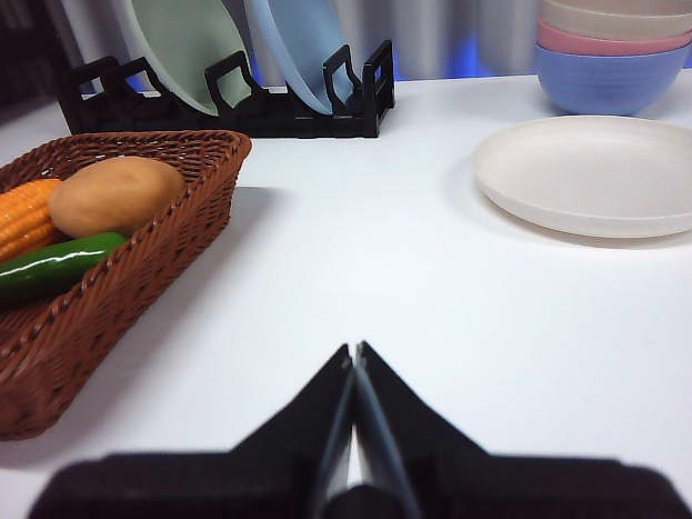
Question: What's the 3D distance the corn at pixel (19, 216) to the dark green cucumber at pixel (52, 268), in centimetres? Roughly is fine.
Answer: 6 cm

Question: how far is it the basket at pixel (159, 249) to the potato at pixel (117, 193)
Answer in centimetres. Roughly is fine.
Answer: 6 cm

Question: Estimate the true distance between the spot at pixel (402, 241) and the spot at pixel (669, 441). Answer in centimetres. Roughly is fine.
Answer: 21 cm

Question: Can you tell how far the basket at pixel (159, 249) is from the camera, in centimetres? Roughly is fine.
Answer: 31 cm

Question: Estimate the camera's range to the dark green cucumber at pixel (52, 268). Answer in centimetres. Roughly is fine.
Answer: 32 cm

